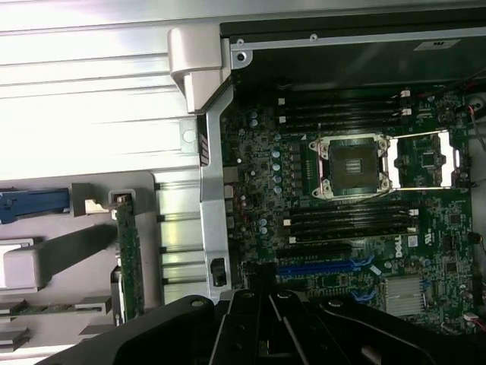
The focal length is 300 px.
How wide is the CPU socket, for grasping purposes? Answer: 3 inches.
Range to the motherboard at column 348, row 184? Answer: 14 inches.
